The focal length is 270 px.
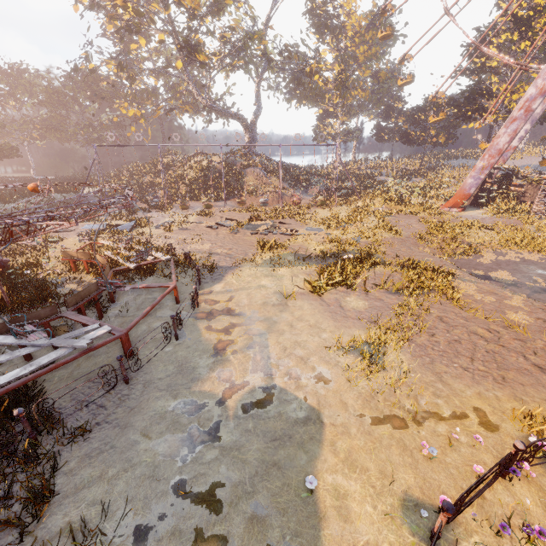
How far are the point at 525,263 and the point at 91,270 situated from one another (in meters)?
23.4

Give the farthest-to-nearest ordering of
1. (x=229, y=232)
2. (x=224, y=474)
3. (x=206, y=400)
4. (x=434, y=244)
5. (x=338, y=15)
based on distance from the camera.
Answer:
(x=338, y=15) > (x=229, y=232) > (x=434, y=244) > (x=206, y=400) > (x=224, y=474)

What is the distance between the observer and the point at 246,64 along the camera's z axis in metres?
30.5

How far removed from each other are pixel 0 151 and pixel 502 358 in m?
56.8

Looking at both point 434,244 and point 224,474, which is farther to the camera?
point 434,244

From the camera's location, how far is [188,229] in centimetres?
2139

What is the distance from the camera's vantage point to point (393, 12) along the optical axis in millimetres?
29766

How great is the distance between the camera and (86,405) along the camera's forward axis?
6.55 metres

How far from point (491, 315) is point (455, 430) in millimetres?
5951

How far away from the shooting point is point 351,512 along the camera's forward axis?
4.68m

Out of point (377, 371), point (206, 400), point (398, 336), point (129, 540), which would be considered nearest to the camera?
point (129, 540)

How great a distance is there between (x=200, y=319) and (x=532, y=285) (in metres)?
15.6

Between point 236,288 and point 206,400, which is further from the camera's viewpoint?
point 236,288

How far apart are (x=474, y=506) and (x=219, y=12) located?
1968 inches

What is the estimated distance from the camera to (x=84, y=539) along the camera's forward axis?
4348mm

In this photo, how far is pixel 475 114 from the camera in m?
30.6

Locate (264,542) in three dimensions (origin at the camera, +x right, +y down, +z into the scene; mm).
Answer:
(-129, 4294, 4355)

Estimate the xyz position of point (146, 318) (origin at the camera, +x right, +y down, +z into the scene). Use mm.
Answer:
(-4702, 1694, 10133)

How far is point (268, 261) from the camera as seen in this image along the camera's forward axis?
48.4 ft

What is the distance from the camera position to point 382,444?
5742mm

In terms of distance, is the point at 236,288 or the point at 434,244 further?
the point at 434,244

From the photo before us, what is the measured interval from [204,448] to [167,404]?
5.19 ft

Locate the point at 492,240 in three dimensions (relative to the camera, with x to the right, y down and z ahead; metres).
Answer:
(14.99, -2.24, 18.62)
